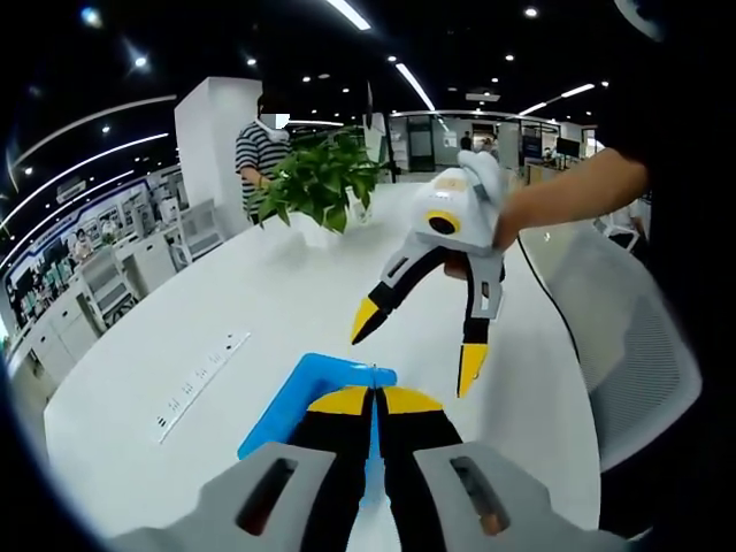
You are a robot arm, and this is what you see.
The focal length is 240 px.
From this vantage point, how far off is the spot at pixel (427, 100)?
4.360 m
At what distance from the camera does the spot at pixel (446, 238) appear?
0.205 m
Find the depth of the spot at pixel (385, 335).
0.388 m
If you stretched a string from the spot at pixel (481, 327) straight to the spot at pixel (427, 100), how long would it be?
5.911 m
